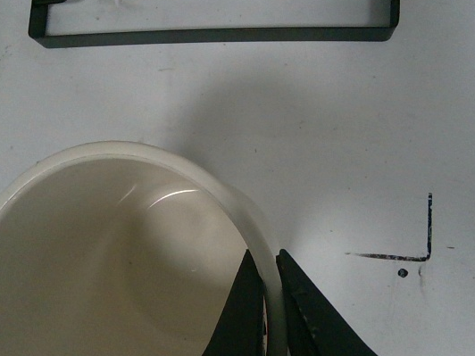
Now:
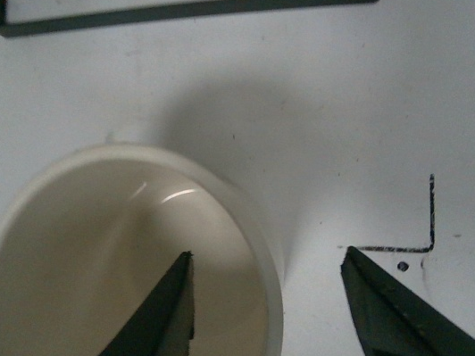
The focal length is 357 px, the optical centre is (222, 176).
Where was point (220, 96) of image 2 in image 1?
[244, 113]
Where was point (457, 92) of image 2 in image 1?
[454, 122]
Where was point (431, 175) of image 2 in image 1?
[430, 193]
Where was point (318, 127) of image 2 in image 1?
[331, 145]
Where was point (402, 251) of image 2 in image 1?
[402, 259]
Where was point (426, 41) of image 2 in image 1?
[428, 76]
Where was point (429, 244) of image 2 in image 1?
[426, 254]
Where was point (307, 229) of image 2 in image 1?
[318, 236]
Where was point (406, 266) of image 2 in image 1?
[406, 273]
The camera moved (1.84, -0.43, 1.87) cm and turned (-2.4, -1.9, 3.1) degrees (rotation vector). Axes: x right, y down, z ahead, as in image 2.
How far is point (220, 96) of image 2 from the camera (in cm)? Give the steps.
Match in image 1: (244, 113)
Lens distortion: small
Corrected for the turn = (244, 113) rotated by (2.4, 1.9, -3.1) degrees = (252, 96)
Shift in x = 252 - 220 = 32 px
Pixels from centre = 252 - 222 = 30 px
Depth = (focal length · move right - pixels from centre · move ahead) / shift = (357 · 1.84 - 30 · 1.87) / 32 = (656.88 - 56.1) / 32 = 600.78 / 32 = 18.8 cm
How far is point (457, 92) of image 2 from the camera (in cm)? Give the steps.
Match in image 1: (454, 122)
Lens distortion: small
Corrected for the turn = (454, 122) rotated by (2.4, 1.9, -3.1) degrees = (469, 92)
Shift in x = 469 - 457 = 12 px
Pixels from centre = 469 - 222 = 247 px
Depth = (focal length · move right - pixels from centre · move ahead) / shift = (357 · 1.84 - 247 · 1.87) / 12 = (656.88 - 461.89) / 12 = 194.99 / 12 = 16.2 cm
